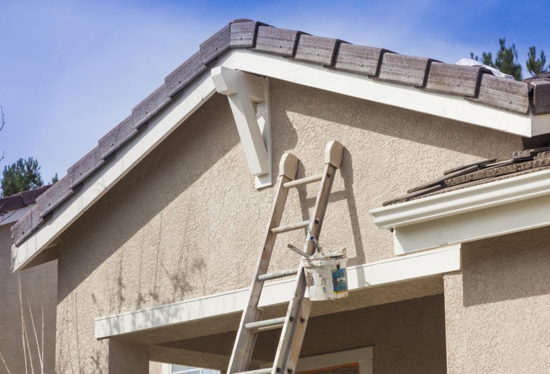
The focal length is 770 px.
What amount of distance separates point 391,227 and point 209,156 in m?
2.37

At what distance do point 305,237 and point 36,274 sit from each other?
18.1 ft

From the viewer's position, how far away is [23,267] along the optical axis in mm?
7746

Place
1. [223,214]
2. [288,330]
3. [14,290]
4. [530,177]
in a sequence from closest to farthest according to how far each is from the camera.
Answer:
[530,177]
[288,330]
[223,214]
[14,290]

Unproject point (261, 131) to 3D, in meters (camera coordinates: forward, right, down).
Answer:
(6.52, -0.11, -0.47)

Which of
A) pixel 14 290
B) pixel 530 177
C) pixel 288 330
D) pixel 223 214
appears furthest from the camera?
pixel 14 290

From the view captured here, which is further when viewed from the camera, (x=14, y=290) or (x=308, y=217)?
(x=14, y=290)

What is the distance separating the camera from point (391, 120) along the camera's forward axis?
5.71 metres

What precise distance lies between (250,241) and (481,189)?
2374mm

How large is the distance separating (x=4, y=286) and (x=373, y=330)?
16.2 ft

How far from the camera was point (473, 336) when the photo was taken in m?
4.78

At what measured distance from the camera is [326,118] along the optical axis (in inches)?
241

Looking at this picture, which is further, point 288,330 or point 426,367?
point 426,367

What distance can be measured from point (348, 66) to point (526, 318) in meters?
2.20

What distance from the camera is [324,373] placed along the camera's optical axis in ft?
27.4

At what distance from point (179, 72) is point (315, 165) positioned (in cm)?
159

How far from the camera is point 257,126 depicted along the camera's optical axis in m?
6.43

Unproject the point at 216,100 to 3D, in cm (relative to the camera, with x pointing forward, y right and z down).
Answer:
(695, -53, -78)

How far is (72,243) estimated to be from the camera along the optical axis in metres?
7.60

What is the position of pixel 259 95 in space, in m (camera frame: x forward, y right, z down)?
(6.53, -0.13, -0.77)

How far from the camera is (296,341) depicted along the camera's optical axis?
5.26 meters

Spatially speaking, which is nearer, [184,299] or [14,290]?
[184,299]

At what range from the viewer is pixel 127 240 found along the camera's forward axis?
23.7 ft
